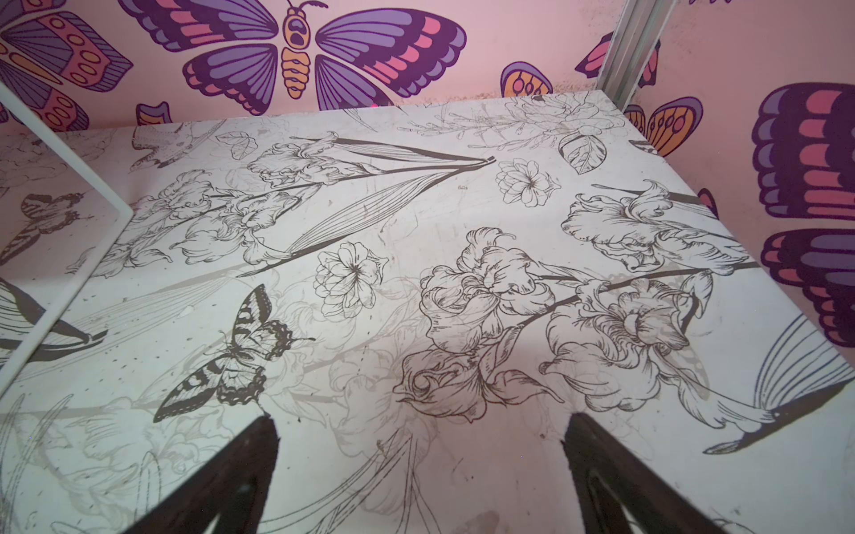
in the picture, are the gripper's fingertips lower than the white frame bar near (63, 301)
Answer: Yes
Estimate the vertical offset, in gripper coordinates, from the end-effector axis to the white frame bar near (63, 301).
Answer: 1.4 in down
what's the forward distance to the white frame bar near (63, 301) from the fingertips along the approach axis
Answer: About 4.8 in
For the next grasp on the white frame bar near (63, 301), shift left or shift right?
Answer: Left
